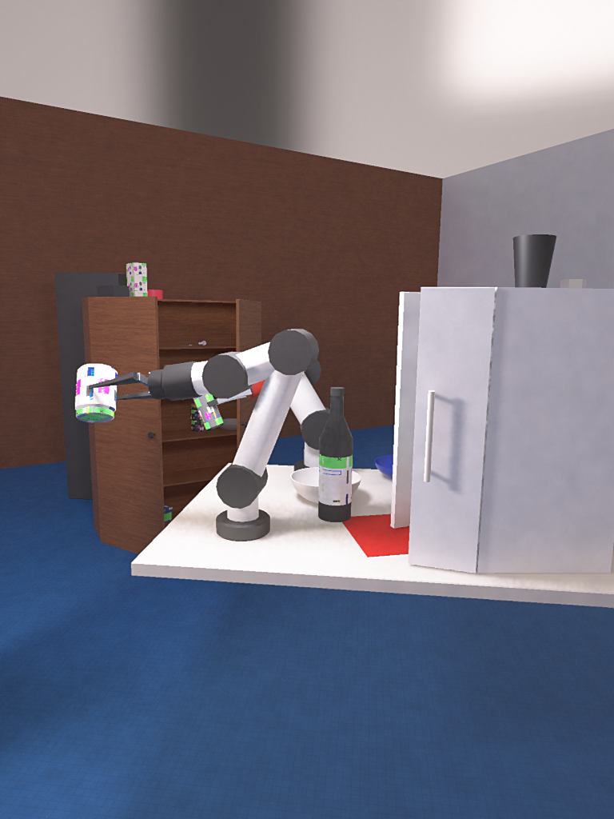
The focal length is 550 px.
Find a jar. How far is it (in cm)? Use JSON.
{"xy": [95, 398], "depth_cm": 114.1}
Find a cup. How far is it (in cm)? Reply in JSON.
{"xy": [532, 259], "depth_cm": 105.5}
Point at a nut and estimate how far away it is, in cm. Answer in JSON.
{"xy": [573, 283], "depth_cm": 99.2}
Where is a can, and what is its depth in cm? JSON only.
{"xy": [208, 412], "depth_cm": 153.0}
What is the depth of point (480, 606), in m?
2.13
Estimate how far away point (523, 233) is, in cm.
478.7
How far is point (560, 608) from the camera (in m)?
2.12
